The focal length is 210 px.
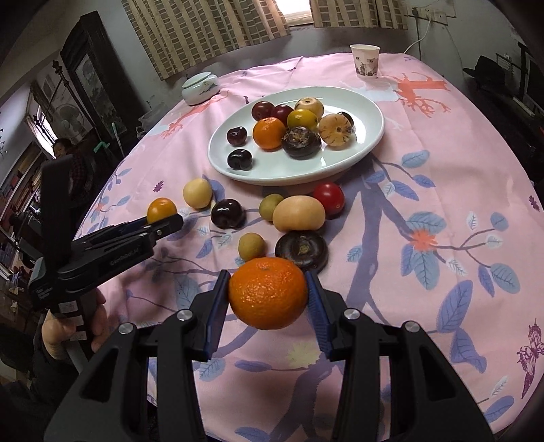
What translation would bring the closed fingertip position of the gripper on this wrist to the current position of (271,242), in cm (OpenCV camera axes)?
(0.1, -1.7, 7.1)

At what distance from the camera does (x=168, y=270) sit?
21.7 centimetres

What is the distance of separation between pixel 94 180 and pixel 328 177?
7.108ft

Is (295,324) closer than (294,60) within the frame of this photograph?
Yes

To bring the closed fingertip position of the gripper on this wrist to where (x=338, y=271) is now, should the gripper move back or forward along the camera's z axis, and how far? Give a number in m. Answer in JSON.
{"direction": "forward", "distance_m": 0.034}

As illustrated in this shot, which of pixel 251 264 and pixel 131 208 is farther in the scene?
pixel 131 208

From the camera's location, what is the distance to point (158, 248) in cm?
24.4

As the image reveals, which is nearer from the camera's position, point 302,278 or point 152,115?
point 302,278

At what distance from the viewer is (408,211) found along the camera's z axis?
0.169 metres

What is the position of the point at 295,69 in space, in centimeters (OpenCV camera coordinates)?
(7.7, -45.6, 49.9)

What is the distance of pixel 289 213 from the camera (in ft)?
0.561

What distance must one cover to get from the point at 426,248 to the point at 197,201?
25.1 cm

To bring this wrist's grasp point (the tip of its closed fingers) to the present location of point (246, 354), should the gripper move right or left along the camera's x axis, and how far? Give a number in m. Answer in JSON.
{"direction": "left", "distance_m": 0.019}

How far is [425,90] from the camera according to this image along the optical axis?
10.42 inches

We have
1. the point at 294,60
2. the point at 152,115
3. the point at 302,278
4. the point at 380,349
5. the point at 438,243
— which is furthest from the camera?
the point at 152,115

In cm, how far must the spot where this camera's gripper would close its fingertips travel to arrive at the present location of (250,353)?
7.0

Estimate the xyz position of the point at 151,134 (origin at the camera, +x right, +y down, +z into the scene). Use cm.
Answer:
(-37.2, -27.8, 54.3)

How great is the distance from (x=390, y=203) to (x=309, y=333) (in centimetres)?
14.3

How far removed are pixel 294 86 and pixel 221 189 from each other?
1.163 ft

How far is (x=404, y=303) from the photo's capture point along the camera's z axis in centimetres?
12.7

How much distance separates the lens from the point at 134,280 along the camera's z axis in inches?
8.63

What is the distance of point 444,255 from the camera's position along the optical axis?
131 mm

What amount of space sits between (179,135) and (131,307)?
41.3 cm

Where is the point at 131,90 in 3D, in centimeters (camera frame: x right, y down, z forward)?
(-112.5, -107.8, 117.0)

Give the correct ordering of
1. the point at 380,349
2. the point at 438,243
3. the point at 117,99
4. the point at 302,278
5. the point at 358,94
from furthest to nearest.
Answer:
the point at 117,99
the point at 358,94
the point at 438,243
the point at 302,278
the point at 380,349

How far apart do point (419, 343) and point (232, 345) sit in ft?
0.462

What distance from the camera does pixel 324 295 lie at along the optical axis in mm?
88
